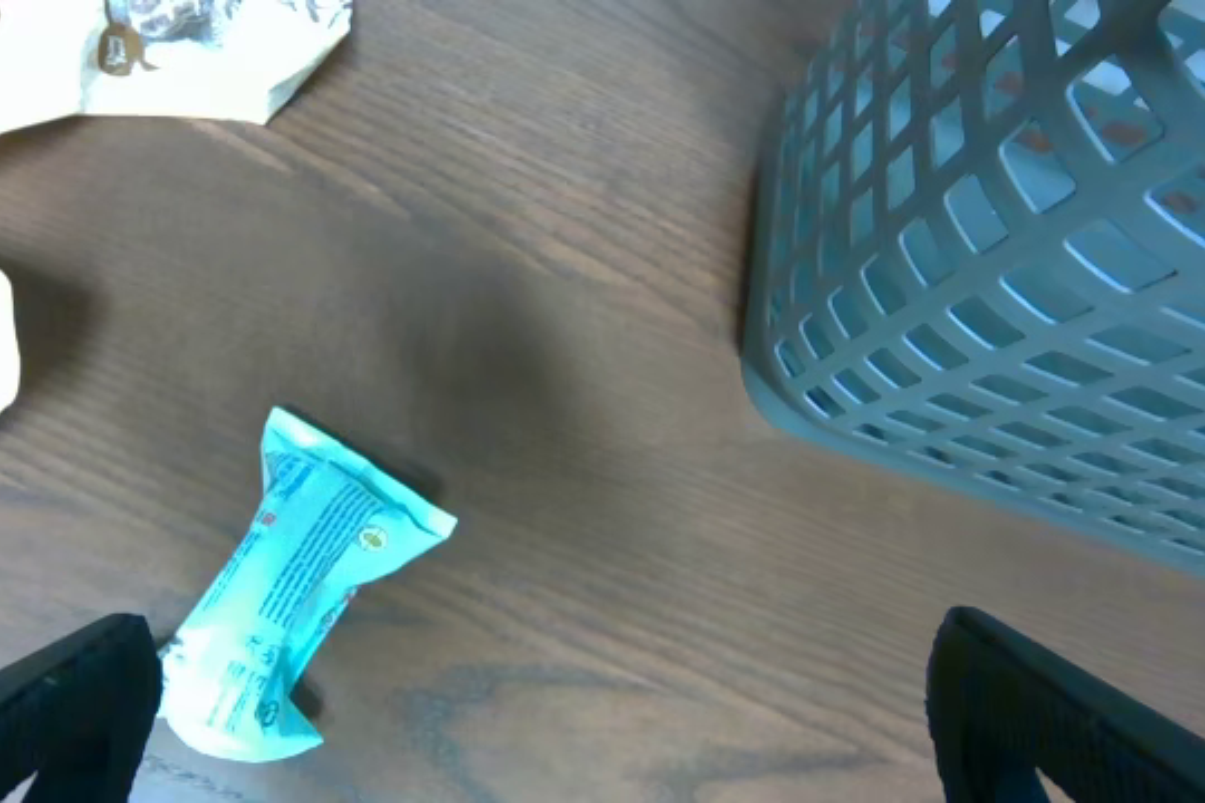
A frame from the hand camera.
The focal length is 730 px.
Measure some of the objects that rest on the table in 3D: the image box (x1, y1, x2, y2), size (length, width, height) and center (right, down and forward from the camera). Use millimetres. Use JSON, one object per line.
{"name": "light blue packet", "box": [158, 408, 455, 763], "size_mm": [112, 80, 46], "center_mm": [-115, 67, 249]}

